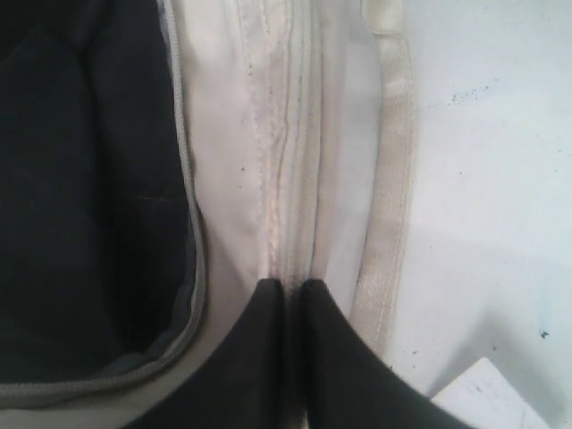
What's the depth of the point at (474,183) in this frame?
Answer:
22.4 centimeters
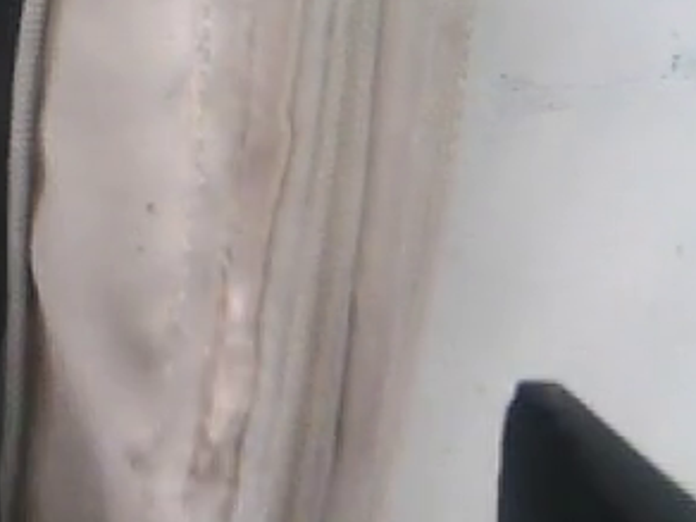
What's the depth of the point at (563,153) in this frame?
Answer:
26.7 centimeters
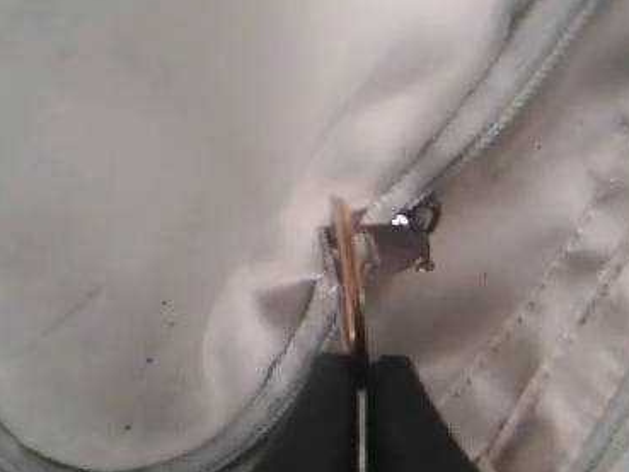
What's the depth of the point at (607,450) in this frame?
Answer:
14.9 centimeters
